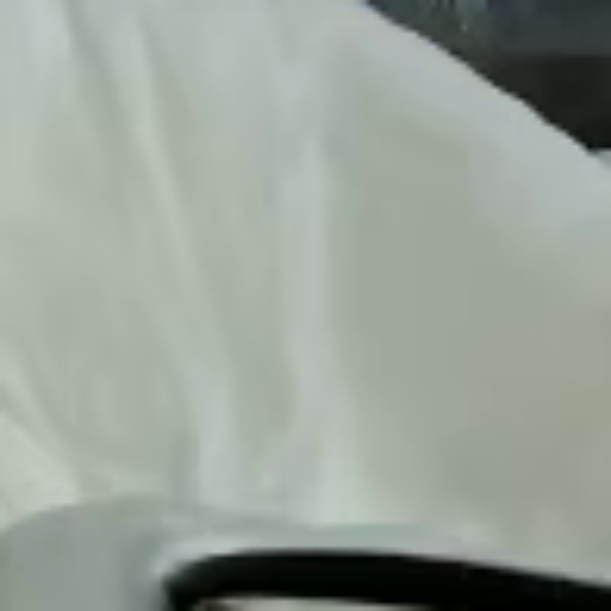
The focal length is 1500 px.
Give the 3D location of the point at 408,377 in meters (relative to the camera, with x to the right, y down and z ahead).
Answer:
(0.026, 0.019, 0.390)

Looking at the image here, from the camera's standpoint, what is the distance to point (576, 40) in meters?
0.483

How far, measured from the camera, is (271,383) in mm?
360

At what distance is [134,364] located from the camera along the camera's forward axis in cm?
33.3

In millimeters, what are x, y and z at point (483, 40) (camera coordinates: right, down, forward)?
(51, -77, 456)

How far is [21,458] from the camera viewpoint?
0.309 meters

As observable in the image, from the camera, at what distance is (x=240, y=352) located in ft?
1.164

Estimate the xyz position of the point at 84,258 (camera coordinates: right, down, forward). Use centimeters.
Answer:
(-4.8, -1.0, 32.8)

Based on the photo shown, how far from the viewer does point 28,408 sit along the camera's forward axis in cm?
31.3

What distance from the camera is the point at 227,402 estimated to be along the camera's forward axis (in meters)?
0.350

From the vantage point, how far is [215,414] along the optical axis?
346 mm

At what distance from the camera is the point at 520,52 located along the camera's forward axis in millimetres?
467
